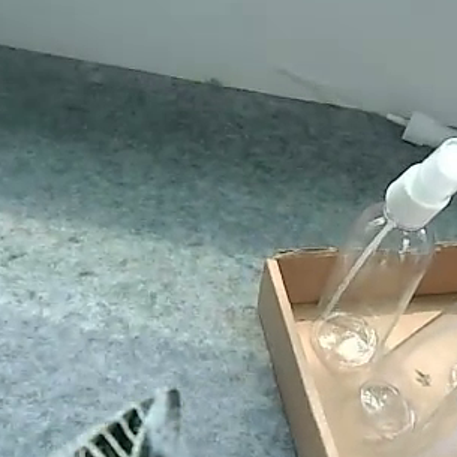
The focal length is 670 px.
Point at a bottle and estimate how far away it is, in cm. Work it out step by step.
Location: (384, 259)
Endpoints: (350, 229), (426, 269)
Apparent size = √((426 − 350)² + (269 − 229)²) = 86 px
Real size ≈ 3.9 cm
Distance = focal length × real size / apparent size = 670 × 3.9 / 86 = 30.4 cm
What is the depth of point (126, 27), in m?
0.493
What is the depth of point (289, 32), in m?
0.486
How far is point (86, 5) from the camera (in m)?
0.483
